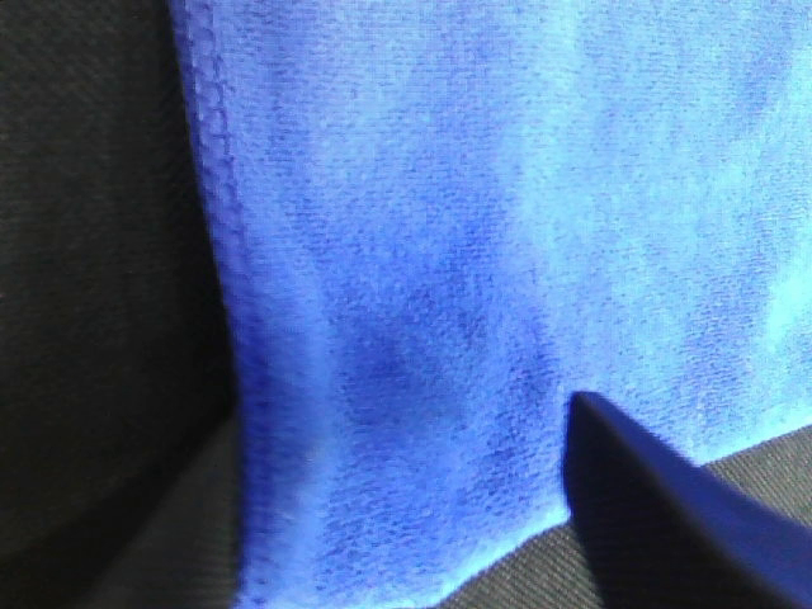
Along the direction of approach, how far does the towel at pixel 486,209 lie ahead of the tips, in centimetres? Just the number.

1.8

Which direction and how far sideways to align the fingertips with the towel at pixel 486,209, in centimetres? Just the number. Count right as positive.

1.7

